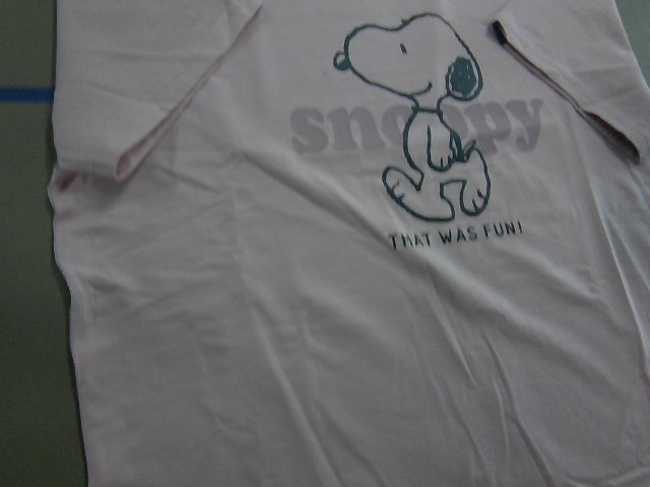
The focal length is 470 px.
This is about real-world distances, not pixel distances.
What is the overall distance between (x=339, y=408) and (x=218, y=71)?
233 mm

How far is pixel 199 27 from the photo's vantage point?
32.0 cm

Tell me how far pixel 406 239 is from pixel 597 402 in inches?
7.18

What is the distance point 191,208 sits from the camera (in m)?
0.291

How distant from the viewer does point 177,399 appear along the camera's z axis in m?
0.265

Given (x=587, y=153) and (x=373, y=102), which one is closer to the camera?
(x=373, y=102)

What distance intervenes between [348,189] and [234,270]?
0.316 ft

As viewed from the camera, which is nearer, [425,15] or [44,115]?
[44,115]

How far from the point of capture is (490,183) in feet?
1.169

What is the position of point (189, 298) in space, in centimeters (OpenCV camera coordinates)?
(-8.0, 3.1, 27.9)

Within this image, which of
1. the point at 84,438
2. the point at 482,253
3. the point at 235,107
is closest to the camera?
the point at 84,438

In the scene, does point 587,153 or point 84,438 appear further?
point 587,153

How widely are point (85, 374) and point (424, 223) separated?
0.757 feet

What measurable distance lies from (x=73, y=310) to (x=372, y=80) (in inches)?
9.82

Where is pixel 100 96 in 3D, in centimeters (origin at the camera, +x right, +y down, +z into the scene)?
(-13.9, -9.2, 29.0)

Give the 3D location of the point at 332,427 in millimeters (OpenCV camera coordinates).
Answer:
(4, 110, 286)

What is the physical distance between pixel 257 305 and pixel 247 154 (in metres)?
0.099

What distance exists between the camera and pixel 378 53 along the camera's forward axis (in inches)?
13.93

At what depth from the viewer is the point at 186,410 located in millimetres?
265

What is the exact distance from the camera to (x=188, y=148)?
29.9 cm

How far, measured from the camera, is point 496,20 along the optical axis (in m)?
0.395

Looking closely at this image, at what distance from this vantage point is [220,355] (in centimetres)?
27.7

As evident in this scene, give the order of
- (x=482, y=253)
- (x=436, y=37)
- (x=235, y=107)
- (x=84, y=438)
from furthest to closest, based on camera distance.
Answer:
1. (x=436, y=37)
2. (x=482, y=253)
3. (x=235, y=107)
4. (x=84, y=438)
